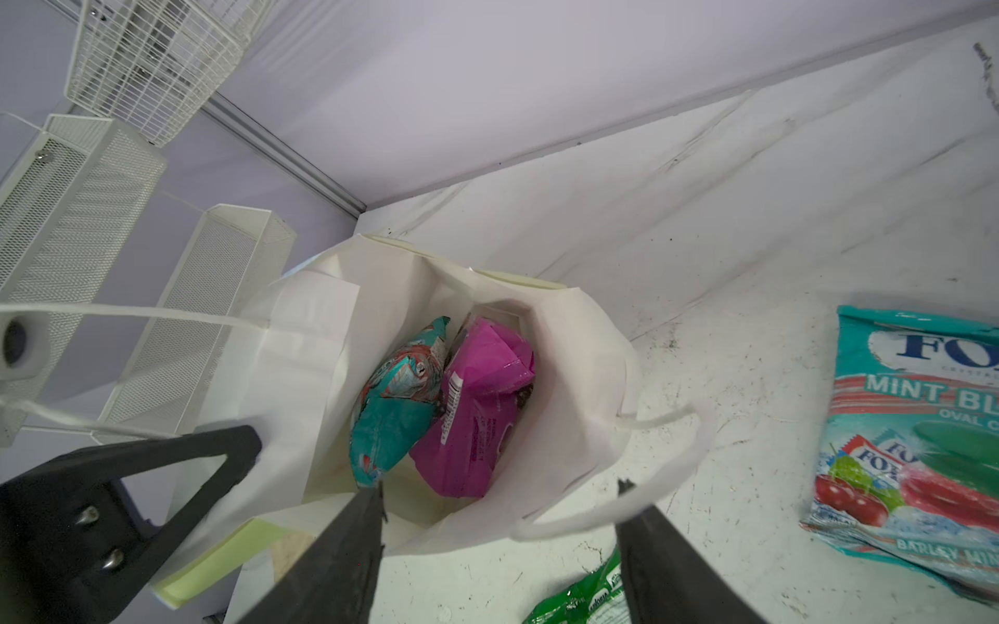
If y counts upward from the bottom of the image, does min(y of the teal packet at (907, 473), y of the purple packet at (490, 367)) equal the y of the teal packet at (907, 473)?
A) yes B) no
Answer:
A
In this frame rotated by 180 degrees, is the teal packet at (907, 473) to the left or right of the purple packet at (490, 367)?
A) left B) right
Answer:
A
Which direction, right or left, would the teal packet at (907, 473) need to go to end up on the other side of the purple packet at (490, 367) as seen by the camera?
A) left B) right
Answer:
A
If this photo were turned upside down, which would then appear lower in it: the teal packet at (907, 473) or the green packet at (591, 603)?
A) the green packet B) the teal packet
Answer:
B
